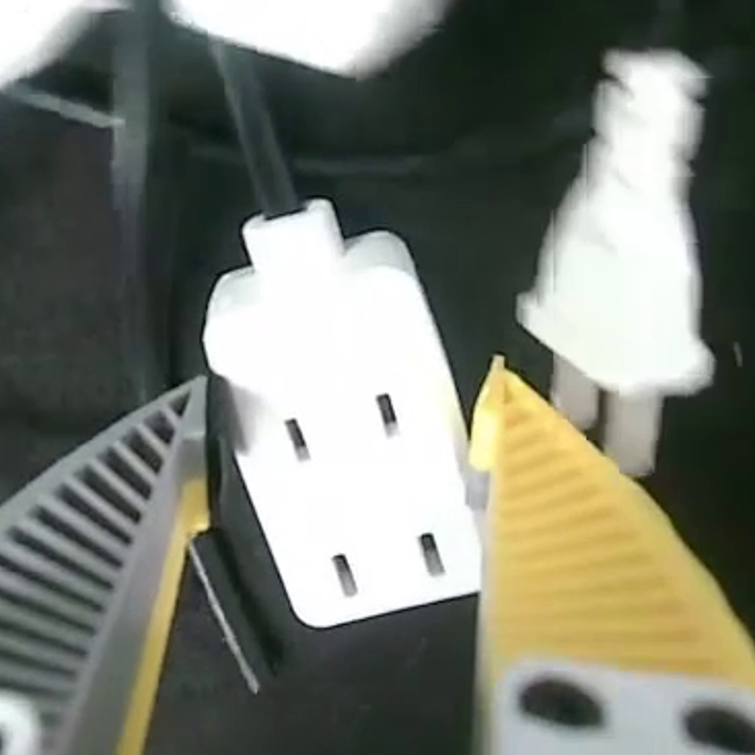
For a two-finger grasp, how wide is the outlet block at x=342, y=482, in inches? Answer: 1.2 inches
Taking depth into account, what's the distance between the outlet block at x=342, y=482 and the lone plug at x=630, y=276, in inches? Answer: 1.8 inches
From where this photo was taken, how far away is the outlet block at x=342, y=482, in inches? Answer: 4.9 inches
